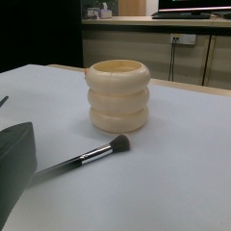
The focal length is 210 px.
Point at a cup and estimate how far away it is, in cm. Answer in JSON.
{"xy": [118, 96], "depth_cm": 30.7}
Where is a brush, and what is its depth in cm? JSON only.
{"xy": [91, 155], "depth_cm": 27.7}
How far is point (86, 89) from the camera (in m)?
0.524
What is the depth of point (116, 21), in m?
1.317
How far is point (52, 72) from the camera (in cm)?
65.4
